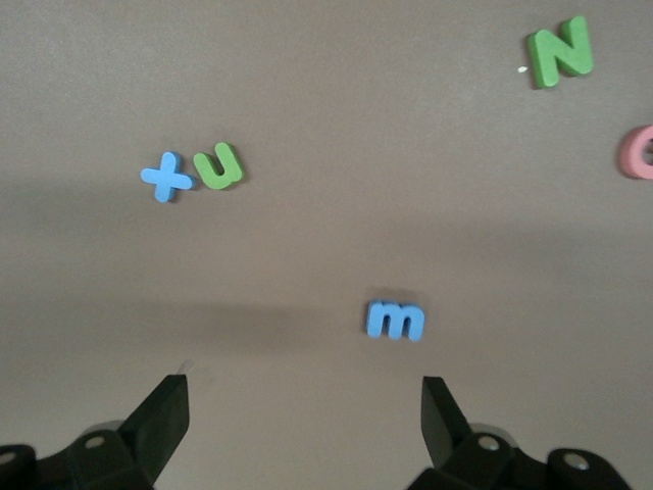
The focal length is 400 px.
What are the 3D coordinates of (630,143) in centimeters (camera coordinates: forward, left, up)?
(23.9, -18.3, 6.5)

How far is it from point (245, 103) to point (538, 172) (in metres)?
0.18

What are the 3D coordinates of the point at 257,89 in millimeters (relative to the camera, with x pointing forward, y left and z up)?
(228, 42, 92)

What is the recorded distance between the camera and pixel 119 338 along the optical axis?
0.26 meters

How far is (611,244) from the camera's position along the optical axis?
0.848 ft

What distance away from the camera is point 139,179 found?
0.777ft

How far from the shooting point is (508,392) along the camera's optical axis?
28.1 centimetres

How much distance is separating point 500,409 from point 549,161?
17.6cm

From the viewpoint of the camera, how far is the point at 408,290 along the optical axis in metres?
0.26

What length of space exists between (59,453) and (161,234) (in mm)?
156

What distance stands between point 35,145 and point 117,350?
136 mm

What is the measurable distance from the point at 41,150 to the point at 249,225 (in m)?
0.13

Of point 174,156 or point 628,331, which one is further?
point 628,331

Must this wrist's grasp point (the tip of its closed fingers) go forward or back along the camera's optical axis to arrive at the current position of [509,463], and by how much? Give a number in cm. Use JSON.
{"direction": "back", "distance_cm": 6.7}

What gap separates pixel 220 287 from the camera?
0.836 ft

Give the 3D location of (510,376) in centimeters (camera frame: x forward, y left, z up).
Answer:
(27.8, -12.8, -9.0)

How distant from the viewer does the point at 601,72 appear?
233 millimetres

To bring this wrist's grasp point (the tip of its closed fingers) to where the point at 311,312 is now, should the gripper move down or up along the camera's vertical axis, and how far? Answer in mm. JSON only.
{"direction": "up", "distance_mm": 20}

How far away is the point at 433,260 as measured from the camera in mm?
256

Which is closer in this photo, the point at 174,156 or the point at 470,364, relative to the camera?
the point at 174,156

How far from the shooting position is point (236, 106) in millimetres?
230

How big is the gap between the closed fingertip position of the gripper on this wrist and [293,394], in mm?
118

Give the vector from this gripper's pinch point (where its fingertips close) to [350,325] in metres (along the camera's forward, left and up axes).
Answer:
(0.100, -0.024, 0.012)

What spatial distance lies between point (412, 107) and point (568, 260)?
14.5 cm

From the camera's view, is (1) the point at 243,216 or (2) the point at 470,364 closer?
(1) the point at 243,216
